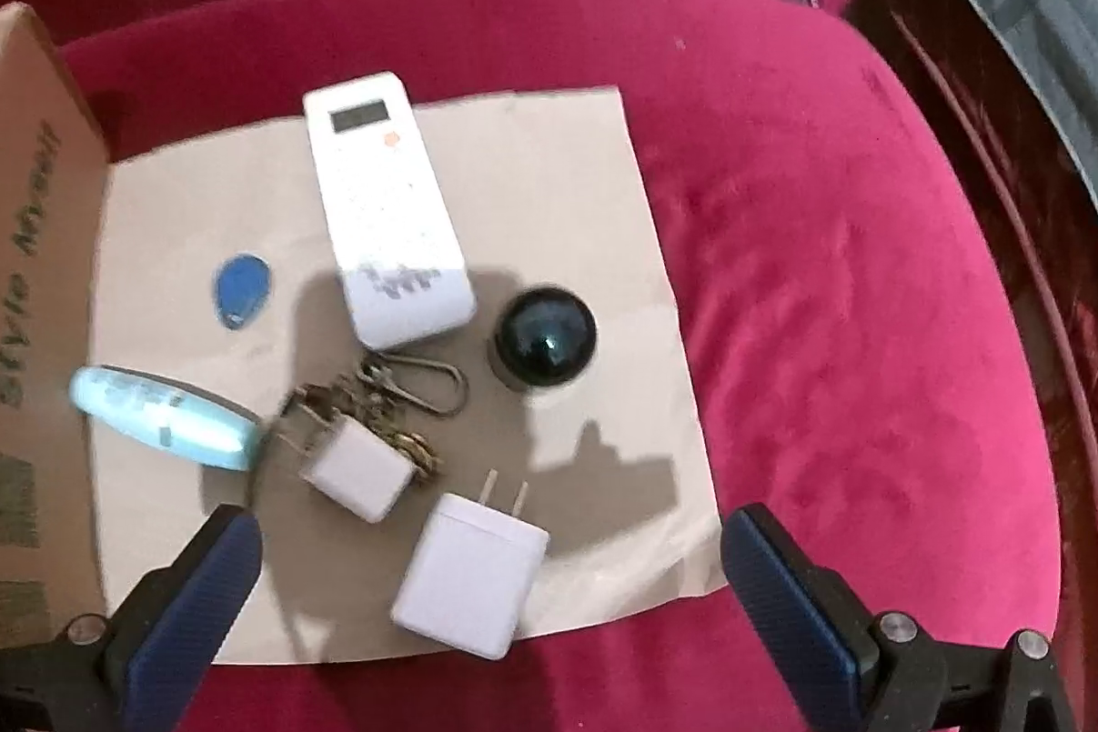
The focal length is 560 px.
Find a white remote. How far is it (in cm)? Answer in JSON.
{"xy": [384, 222], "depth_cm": 21.5}
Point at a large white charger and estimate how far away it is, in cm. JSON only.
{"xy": [472, 576], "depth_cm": 17.4}
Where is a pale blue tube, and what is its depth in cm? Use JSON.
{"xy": [166, 417], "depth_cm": 18.0}
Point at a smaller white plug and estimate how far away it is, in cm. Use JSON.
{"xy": [361, 469], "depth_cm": 18.1}
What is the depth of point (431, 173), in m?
0.224
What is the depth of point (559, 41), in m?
0.290
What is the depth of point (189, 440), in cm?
18.1
